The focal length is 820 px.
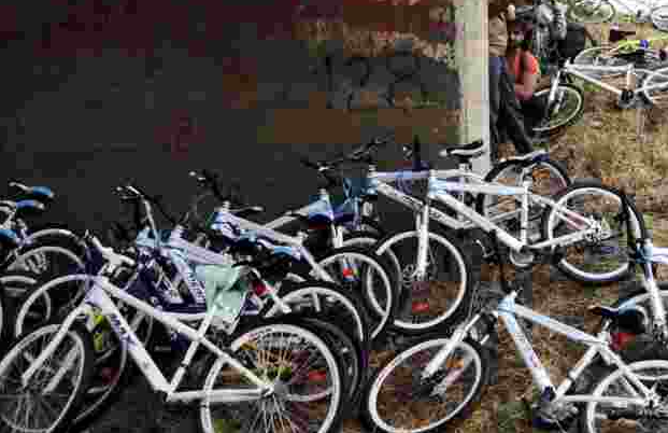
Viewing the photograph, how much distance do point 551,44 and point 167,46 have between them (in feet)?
18.2

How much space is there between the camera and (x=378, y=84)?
6600mm

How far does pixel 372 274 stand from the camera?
5.55 m

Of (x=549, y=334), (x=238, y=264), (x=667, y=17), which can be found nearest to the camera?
(x=238, y=264)

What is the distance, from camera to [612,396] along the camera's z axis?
164 inches

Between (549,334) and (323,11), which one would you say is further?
(323,11)

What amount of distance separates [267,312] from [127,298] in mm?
804

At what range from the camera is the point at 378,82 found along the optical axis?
6600mm

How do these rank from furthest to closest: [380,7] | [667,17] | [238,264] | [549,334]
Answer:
[667,17] > [380,7] > [549,334] > [238,264]

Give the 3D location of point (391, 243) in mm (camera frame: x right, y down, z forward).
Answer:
(405, 194, 5778)

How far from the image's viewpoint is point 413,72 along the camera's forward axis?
6564 mm

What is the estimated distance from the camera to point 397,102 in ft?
21.6

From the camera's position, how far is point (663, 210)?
7.51m

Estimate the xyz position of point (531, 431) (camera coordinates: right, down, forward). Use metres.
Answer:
(1.11, 1.20, 4.54)

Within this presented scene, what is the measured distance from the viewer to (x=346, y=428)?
4.61 metres

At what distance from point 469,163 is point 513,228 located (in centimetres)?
81

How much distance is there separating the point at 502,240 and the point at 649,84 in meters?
4.48

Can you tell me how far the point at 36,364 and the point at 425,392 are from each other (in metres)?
2.08

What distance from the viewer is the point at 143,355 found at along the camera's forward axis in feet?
14.4

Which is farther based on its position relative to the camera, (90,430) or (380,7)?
(380,7)

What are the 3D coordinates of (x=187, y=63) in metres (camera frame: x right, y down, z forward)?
(-1.17, -1.24, 6.66)

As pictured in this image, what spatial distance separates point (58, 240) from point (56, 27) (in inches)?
70.9

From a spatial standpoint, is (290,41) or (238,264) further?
(290,41)
